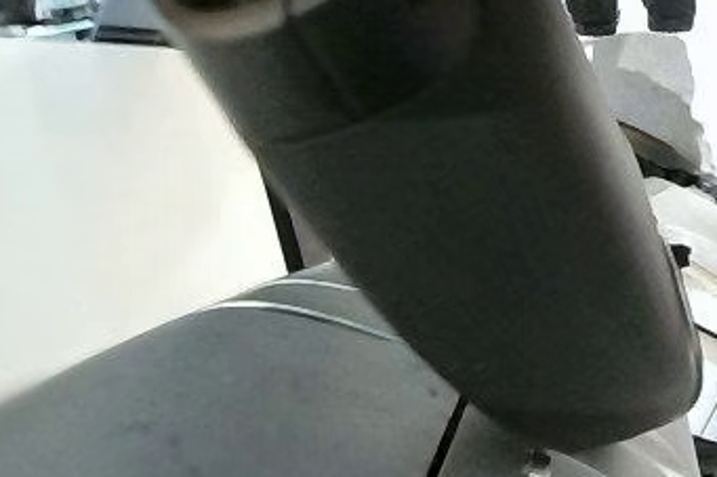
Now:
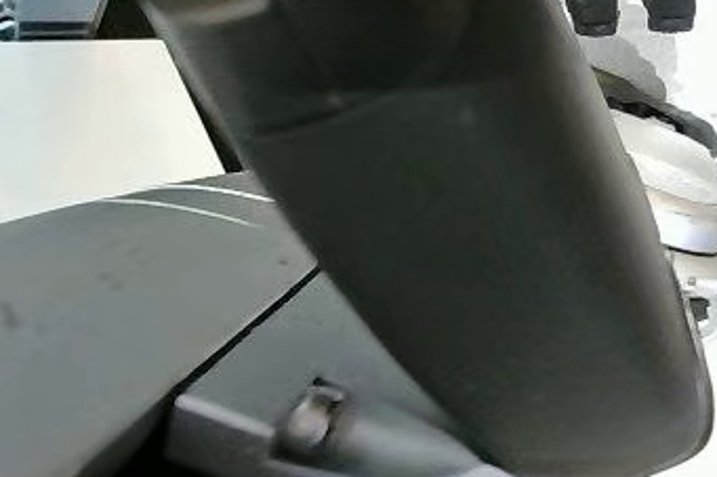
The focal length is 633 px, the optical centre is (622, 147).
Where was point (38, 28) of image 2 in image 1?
[116, 32]
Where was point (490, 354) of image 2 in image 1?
on the gripper
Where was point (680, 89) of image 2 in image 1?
out of view
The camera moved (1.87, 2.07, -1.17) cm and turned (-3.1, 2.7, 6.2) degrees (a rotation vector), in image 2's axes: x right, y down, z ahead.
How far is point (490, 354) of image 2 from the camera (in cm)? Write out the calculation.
Same point in image 1: it moves with the camera, so can't triangulate
Estimated depth ≈ 7.4 cm
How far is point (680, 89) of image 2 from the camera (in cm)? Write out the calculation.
Same point in image 1: out of view, so can't triangulate
Estimated depth ≈ 69.8 cm
